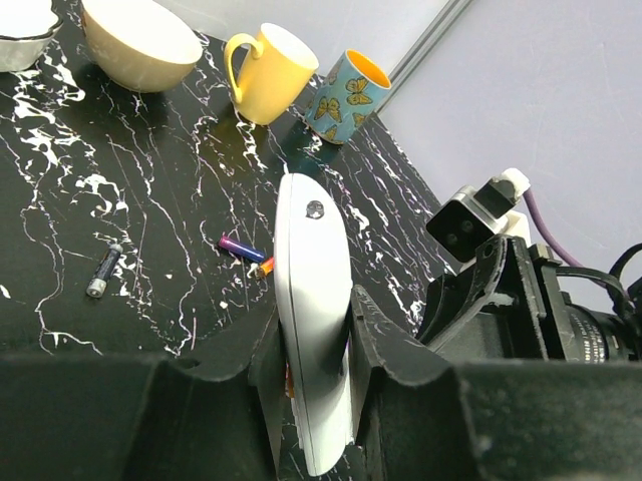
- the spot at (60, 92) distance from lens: 355 mm
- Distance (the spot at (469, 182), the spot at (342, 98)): 334 mm
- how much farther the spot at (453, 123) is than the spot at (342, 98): 214 mm
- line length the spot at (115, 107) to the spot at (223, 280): 211 mm
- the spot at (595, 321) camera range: 222 mm
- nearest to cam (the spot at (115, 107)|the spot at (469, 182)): the spot at (115, 107)
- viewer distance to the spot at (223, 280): 336 mm
